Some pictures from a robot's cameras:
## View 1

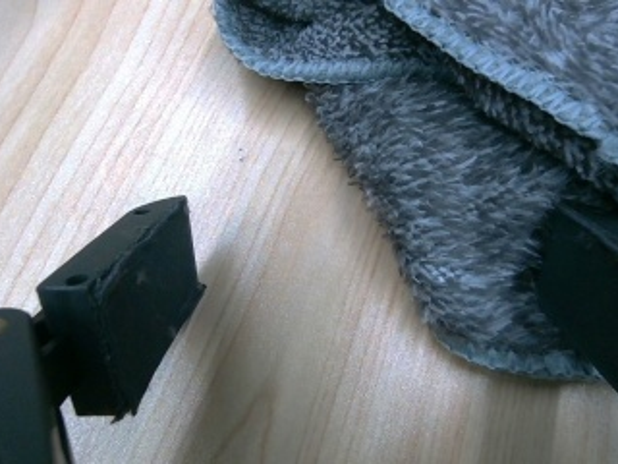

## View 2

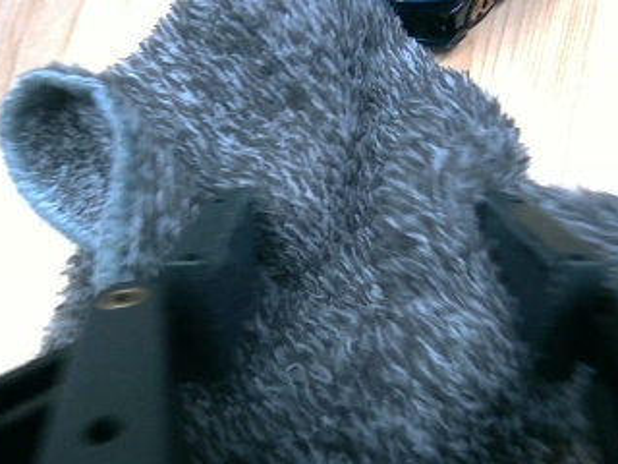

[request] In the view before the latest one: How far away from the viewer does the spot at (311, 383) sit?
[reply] ~9.4 centimetres
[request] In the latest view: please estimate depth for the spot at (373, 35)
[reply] ~11.1 centimetres
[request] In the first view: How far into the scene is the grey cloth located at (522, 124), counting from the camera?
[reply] ~8.1 centimetres
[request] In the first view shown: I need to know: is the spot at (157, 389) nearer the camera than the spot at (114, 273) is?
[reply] nope
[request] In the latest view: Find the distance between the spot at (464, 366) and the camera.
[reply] ~8.1 centimetres
